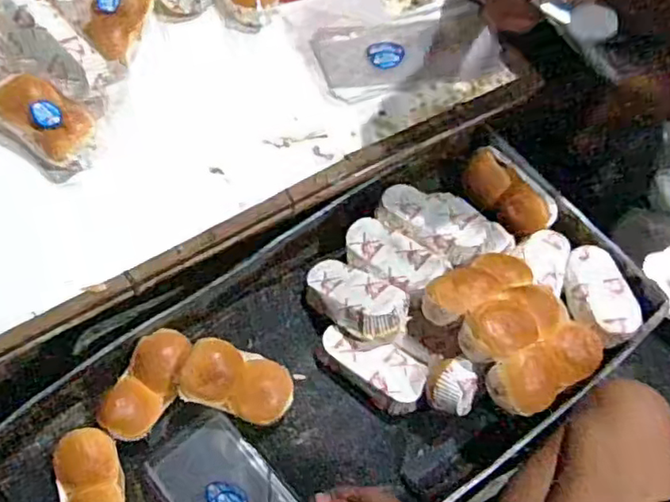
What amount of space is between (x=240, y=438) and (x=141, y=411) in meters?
0.12

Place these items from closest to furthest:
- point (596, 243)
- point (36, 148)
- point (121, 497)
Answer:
point (121, 497) < point (36, 148) < point (596, 243)

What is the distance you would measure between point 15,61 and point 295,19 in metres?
0.37

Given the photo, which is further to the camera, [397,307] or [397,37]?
[397,37]

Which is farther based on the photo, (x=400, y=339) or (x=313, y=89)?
(x=313, y=89)

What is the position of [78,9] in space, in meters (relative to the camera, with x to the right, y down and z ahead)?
(-0.334, -0.303, 0.800)

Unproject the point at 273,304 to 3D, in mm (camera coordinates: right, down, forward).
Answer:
(-86, 75, 791)

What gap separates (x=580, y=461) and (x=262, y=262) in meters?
0.43

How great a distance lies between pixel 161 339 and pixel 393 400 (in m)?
0.29

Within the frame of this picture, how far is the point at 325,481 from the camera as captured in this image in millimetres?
676

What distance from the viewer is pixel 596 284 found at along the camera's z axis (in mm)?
778

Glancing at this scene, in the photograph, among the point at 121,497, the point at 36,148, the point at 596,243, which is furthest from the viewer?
the point at 596,243

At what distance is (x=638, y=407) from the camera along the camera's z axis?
626mm

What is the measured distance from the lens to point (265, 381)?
2.254ft

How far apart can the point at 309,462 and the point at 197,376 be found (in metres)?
0.17

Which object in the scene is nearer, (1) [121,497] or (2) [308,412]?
(1) [121,497]

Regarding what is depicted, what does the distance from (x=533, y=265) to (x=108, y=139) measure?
552 mm

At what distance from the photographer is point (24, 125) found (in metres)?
0.71

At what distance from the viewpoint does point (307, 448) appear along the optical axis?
694 mm

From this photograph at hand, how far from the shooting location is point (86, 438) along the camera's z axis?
2.095 feet

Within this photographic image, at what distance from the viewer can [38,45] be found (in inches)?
28.26

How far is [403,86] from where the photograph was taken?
834mm

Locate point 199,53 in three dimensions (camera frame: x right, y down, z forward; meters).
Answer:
(-0.184, -0.251, 0.828)
